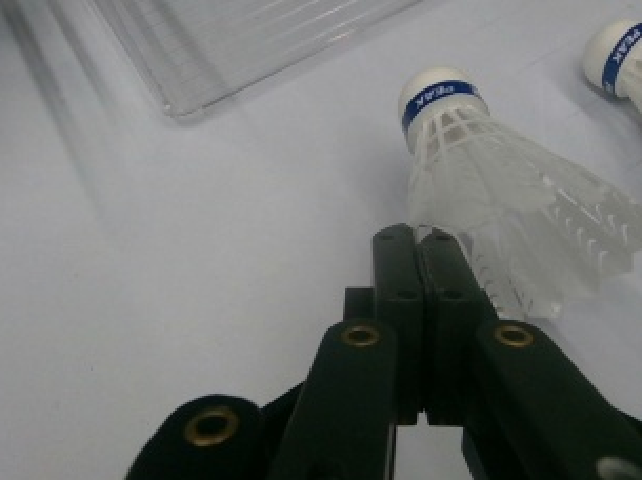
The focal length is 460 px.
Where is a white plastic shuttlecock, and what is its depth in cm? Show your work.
Position in the image: (550, 228)
Edges: (407, 137), (598, 281)
Apparent span = sqrt((598 - 407)**2 + (281 - 137)**2) = 239 px
Physical span ~ 6.8 cm
Depth = focal length * physical span / apparent span = 460 * 6.8 / 239 = 13.1 cm
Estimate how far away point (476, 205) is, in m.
0.11
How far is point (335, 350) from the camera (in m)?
0.07
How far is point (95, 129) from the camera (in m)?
0.19
